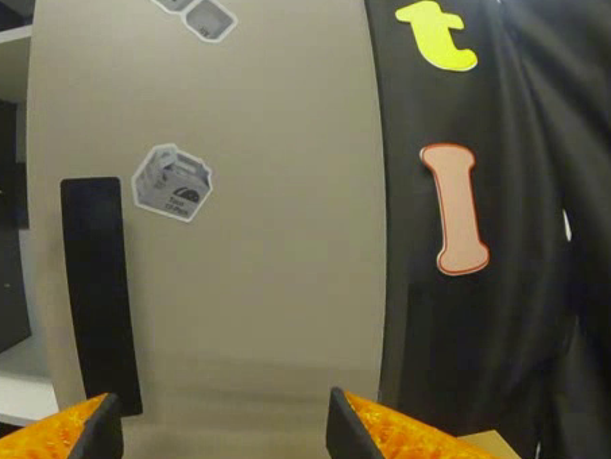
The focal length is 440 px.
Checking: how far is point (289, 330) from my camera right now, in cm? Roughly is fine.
The depth is 33 cm.
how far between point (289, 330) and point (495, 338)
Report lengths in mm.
Estimated: 786 mm.
